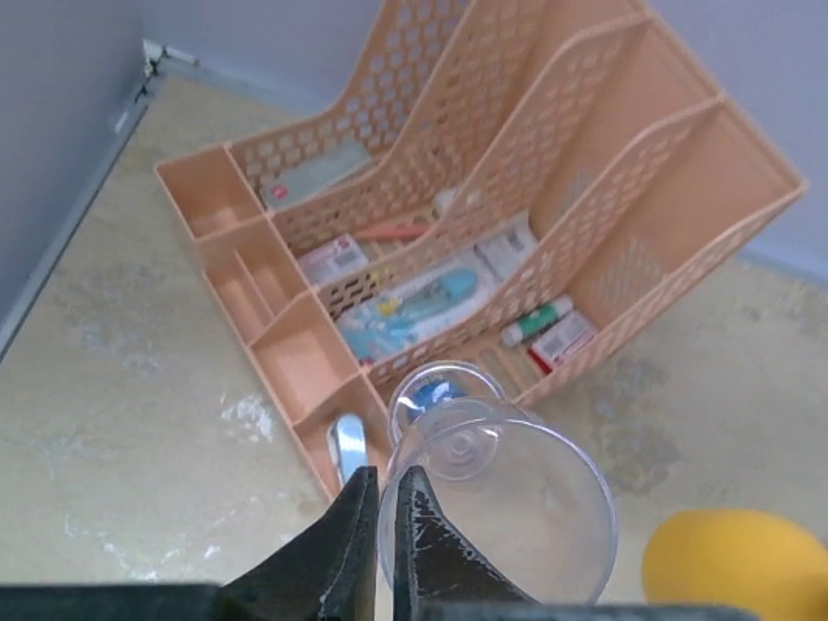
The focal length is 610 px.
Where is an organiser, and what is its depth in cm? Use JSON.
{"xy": [640, 174], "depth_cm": 43.2}
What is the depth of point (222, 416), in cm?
52.3
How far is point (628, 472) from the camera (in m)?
0.582
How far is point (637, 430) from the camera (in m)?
0.601
